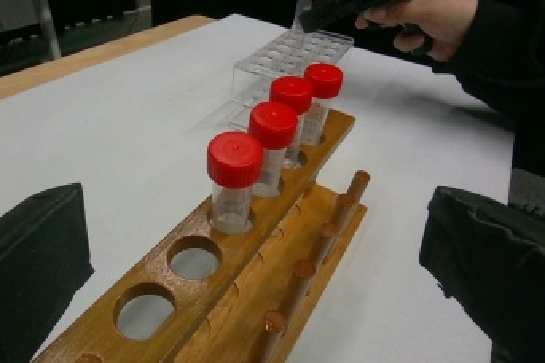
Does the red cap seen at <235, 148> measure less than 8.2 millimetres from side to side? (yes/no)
no
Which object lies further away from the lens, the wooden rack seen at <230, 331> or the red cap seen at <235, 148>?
the wooden rack
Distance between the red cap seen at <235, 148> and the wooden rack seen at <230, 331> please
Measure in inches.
4.6 inches
